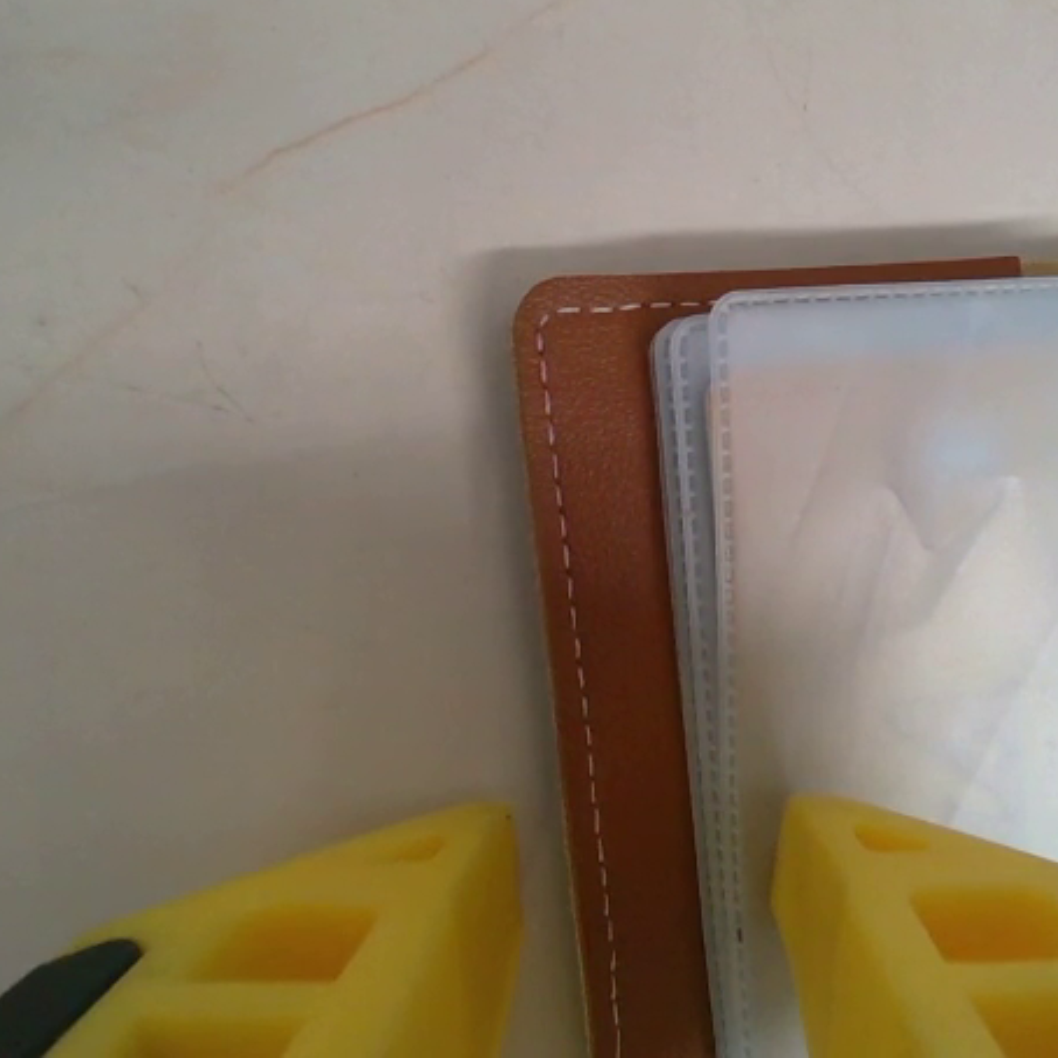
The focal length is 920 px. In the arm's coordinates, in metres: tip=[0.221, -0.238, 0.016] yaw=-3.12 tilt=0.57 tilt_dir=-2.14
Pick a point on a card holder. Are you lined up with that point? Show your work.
Card holder: at (609, 639)
Going straight down, the gripper lands at: (648, 838)
Offset right in the picture ≈ -0.005 m
Offset up in the picture ≈ 0.020 m
Picture right, in the arm's axes = (cos(yaw), sin(yaw)) = (cos(-3.12), sin(-3.12)) = (-1.000, -0.022)
Picture up, in the arm's axes = (-sin(yaw), cos(yaw)) = (0.022, -1.000)
Move = offset right × picture right + offset up × picture up = -0.005 × (-1.000, -0.022) + 0.020 × (0.022, -1.000) = (0.005, -0.020) m
Target = tip + move = (0.221, -0.238) + (0.005, -0.020) = (0.226, -0.258) m
Distance to move = √(0.005² + (-0.020)²) = 0.021 m
Lined up (within 0.02 m)? 0.021 ≥ 0.02, so no
